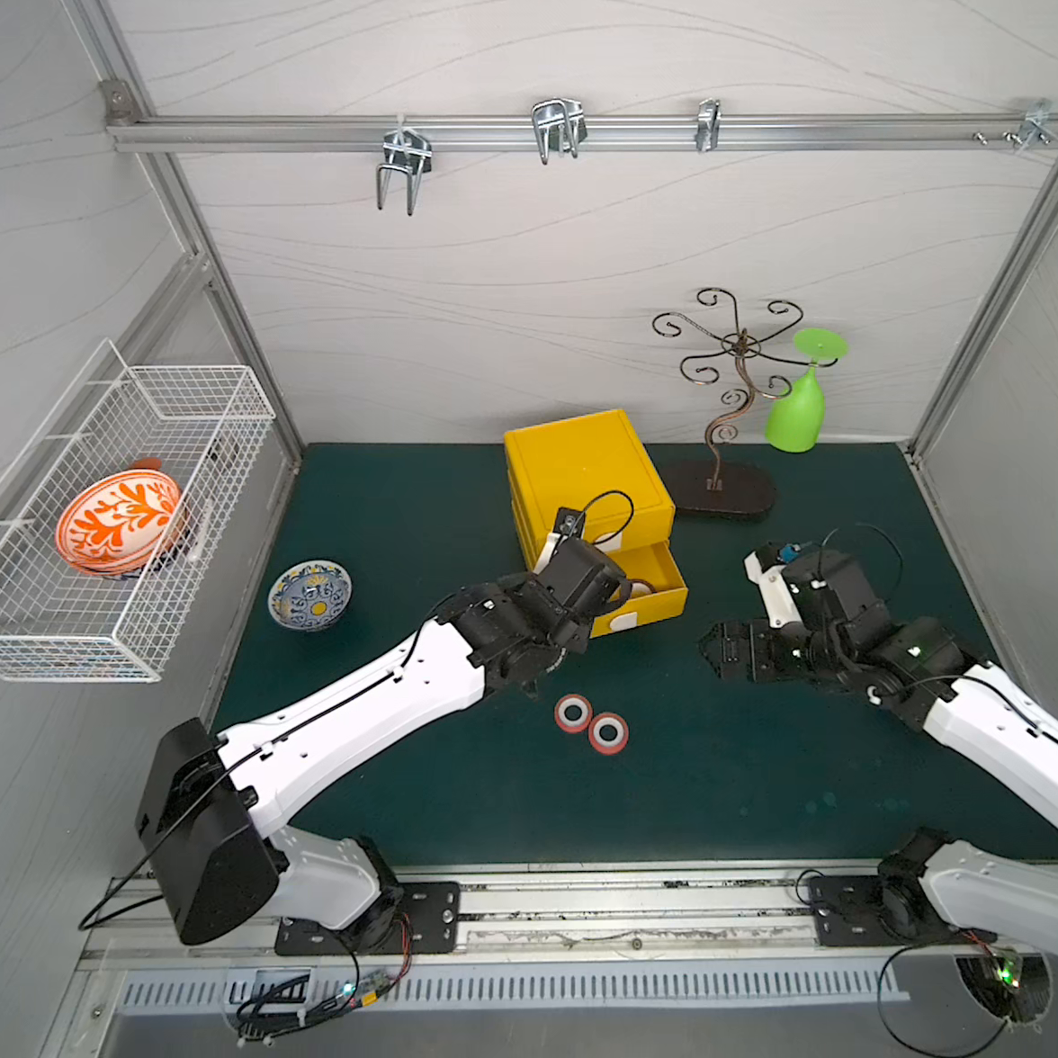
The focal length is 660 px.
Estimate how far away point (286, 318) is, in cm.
105.1
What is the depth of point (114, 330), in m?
0.809
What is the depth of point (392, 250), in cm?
97.4
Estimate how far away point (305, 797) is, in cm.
44.6
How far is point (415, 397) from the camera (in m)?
1.167
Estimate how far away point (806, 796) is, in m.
0.835
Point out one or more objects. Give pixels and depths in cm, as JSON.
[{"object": "white wire basket", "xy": [95, 549], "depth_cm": 65.8}, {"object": "aluminium top rail", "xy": [977, 131], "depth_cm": 80.4}, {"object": "orange white patterned bowl", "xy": [119, 523], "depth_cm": 68.4}, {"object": "bronze scroll metal stand", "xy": [711, 485], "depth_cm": 115.4}, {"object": "green plastic wine glass", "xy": [795, 409], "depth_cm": 96.6}]
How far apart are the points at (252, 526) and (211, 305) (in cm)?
38.2
